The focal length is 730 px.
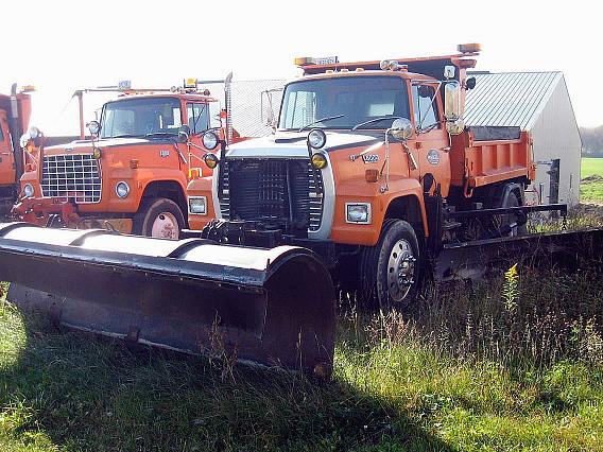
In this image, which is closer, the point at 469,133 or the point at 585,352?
the point at 585,352

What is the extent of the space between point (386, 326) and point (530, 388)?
4.12 feet

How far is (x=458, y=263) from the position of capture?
8.49 metres

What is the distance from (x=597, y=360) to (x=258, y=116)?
77.8 ft

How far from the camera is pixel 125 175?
1057cm

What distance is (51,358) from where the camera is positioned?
6311 millimetres

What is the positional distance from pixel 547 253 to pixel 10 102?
38.1 feet

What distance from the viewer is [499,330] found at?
6169 millimetres

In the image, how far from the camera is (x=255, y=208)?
25.3ft

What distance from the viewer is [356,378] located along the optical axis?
543 centimetres

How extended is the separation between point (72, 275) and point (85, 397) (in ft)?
5.09

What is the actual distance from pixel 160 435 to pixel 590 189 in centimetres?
3218

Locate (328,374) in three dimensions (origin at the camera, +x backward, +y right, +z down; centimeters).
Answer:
(-541, 20, 110)

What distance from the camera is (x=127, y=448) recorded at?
15.6 ft

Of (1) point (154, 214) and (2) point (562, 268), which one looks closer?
(2) point (562, 268)

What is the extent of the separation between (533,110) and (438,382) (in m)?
21.1

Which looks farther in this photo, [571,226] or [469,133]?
[571,226]

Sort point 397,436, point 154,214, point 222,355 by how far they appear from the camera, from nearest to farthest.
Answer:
point 397,436
point 222,355
point 154,214

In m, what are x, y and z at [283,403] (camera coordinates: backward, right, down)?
(-5.02, -0.12, 1.23)

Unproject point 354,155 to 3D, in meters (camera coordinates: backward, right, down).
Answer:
(-7.38, 0.53, -0.71)

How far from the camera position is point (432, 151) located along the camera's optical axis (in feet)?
28.7

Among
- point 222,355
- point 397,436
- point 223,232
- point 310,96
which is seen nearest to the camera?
point 397,436

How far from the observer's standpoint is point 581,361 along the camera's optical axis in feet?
18.3
